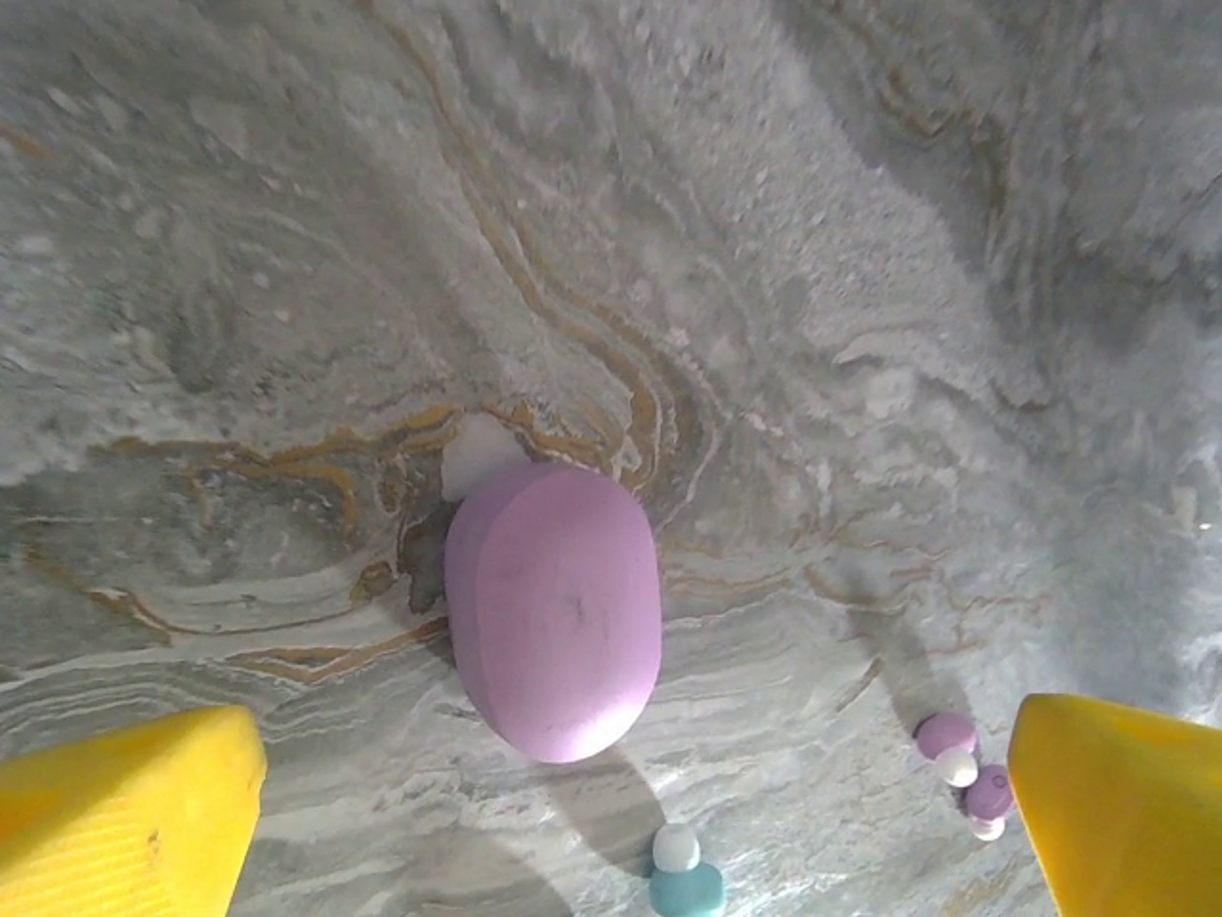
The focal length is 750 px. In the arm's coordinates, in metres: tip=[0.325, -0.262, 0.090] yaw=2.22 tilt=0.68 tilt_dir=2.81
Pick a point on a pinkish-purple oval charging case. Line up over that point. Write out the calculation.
Pinkish-purple oval charging case: pixel (554, 591)
Spot straight below the gripper: (468, 630)
Offset right in the picture ≈ 0.015 m
Offset up in the picture ≈ 0.006 m
Picture right, in the arm's axes = (cos(yaw), sin(yaw)) = (cos(2.22), sin(2.22)) = (-0.605, 0.797)
Picture up, in the arm's axes = (-sin(yaw), cos(yaw)) = (-0.797, -0.605)
Move = offset right × picture right + offset up × picture up = 0.015 × (-0.605, 0.797) + 0.006 × (-0.797, -0.605) = (-0.014, 0.008) m
Goal = tip + move = (0.325, -0.262) + (-0.014, 0.008) = (0.311, -0.254) m
Distance to move = √((-0.014)² + 0.008²) = 0.016 m
Lined up to begin with (within 0.02 m)? 0.016 < 0.02, so yes
